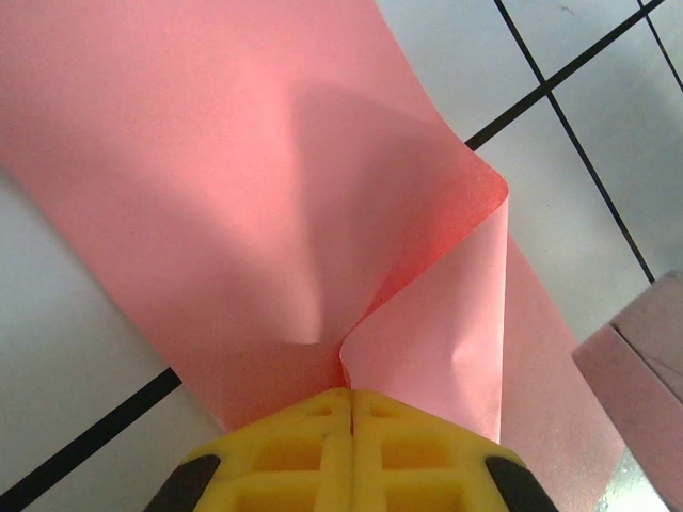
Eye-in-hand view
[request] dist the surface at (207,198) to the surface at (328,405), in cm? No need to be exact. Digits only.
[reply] 5
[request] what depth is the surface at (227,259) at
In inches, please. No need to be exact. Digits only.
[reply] 4
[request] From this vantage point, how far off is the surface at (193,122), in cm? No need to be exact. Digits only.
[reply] 9
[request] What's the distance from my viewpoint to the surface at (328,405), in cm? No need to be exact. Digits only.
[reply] 8
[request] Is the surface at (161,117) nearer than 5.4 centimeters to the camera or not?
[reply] nope
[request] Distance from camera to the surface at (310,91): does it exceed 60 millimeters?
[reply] yep
